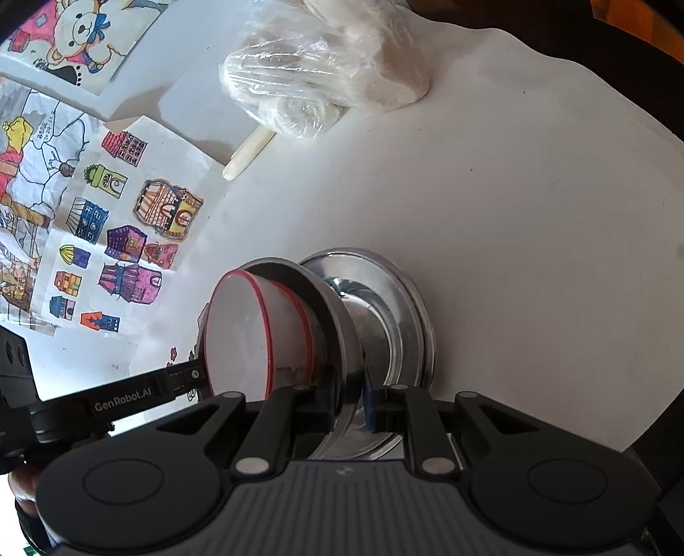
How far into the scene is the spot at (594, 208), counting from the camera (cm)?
The camera is 16.2 cm from the spot at (594, 208).

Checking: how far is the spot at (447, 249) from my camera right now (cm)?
22.4 cm, roughly.

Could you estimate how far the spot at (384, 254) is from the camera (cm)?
25.5 cm or so.

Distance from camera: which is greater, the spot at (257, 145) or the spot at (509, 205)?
The spot at (257, 145), by depth.

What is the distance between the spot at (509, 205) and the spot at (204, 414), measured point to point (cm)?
My estimate is 22.4 cm.

